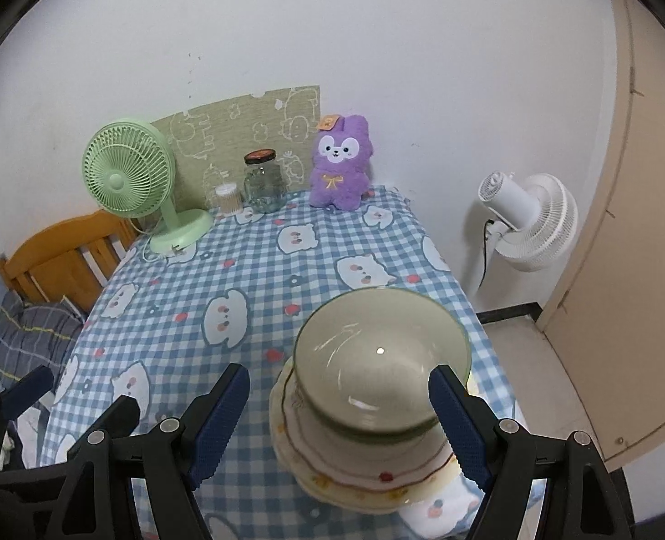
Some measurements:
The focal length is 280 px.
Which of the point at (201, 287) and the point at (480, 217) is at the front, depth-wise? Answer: Going with the point at (201, 287).
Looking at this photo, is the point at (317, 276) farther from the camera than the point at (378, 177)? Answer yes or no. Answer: no
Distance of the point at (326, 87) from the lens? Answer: Its depth is about 0.552 metres.
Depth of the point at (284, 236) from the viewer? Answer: Somewhere near 0.556 metres.
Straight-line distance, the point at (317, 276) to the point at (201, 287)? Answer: They're about 0.208 metres apart.
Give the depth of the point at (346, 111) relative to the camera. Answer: That's 0.593 metres.
